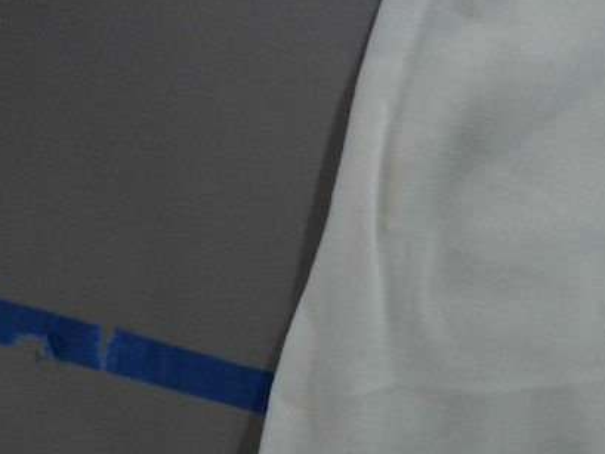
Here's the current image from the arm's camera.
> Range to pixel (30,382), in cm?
15.9 cm
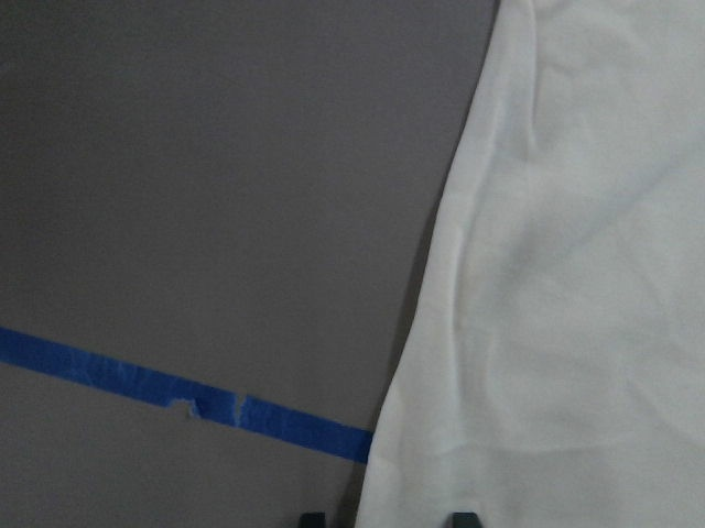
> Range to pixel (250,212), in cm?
15.2 cm
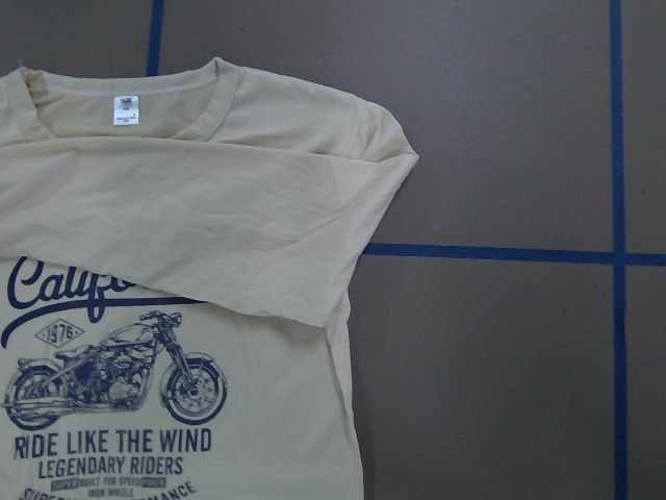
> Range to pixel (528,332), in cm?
38.5 cm
